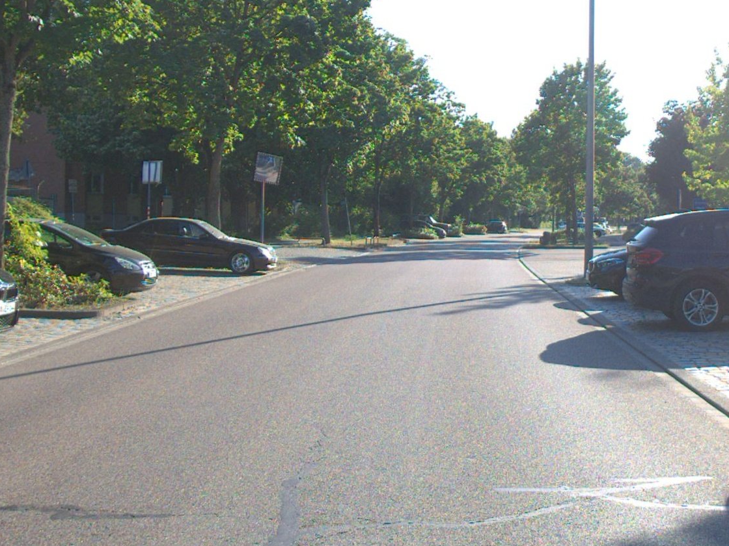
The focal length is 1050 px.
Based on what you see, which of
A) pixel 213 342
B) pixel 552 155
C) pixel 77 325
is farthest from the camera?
pixel 552 155

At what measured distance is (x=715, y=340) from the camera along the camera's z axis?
13.1m

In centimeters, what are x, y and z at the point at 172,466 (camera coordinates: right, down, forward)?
(-121, 117, 689)

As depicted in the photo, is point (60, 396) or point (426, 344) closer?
point (60, 396)

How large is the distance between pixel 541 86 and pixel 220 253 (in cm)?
3733

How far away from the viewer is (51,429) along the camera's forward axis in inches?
333

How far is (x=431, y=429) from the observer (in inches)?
306

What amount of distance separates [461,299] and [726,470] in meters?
13.4

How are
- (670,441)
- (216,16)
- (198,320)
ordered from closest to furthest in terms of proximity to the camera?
(670,441) → (198,320) → (216,16)

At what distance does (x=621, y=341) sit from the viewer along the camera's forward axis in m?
13.4

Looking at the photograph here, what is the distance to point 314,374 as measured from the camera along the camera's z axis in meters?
10.6

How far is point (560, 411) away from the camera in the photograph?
8486 millimetres

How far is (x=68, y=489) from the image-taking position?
6.43 m

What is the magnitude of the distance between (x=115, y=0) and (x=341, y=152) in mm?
36658

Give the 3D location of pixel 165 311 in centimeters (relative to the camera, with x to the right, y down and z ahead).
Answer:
(-347, 64, 1889)

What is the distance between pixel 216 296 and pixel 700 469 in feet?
54.0

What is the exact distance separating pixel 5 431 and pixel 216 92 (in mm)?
23926

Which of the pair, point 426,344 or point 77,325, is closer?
point 426,344

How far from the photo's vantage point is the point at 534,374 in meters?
10.5

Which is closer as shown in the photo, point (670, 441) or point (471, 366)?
point (670, 441)

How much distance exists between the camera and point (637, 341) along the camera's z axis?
13218 millimetres

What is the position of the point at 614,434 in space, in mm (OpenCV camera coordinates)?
(1832, 1131, 7615)

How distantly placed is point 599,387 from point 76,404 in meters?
4.69
